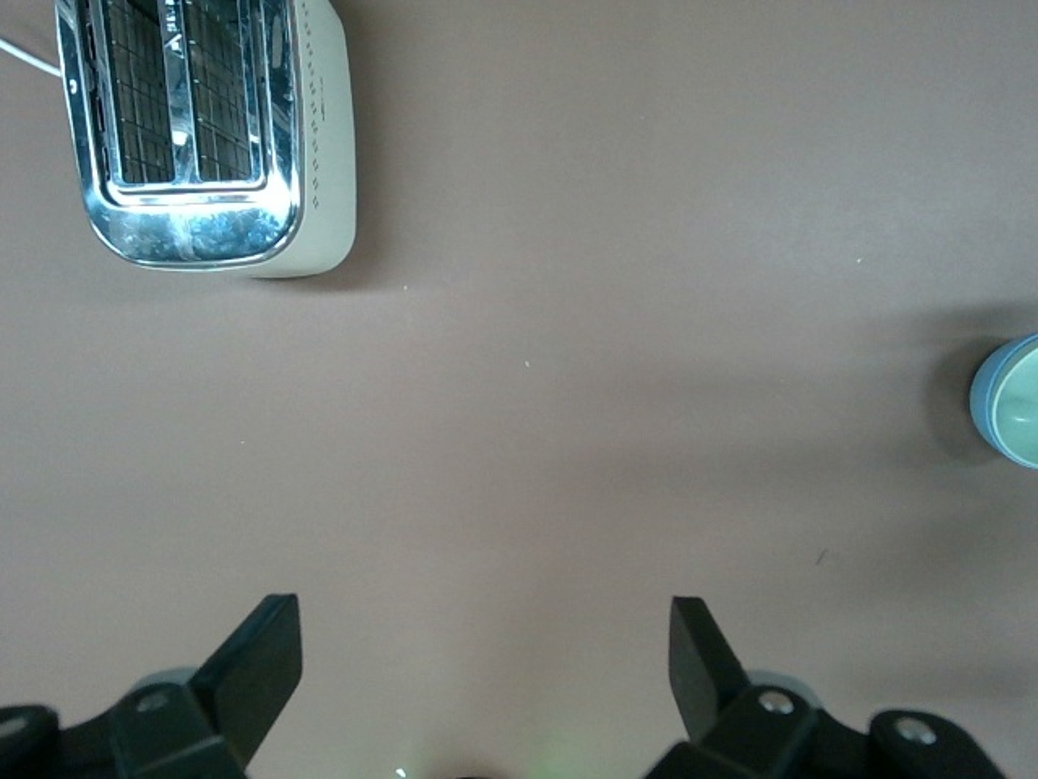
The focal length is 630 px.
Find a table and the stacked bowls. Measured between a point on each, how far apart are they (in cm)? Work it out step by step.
Table: at (482, 627), depth: about 66.3 cm
Stacked bowls: at (1014, 398), depth: about 57.9 cm
Gap across the image: about 55.5 cm
Depth gap = 66.3 - 57.9 = 8.4 cm
Distance = sqrt(gap across the image^2 + depth gap^2) = sqrt(55.5^2 + 8.4^2) = 56.1 cm
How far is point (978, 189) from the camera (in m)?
0.607
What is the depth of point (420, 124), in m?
0.587
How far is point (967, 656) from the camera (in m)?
0.681
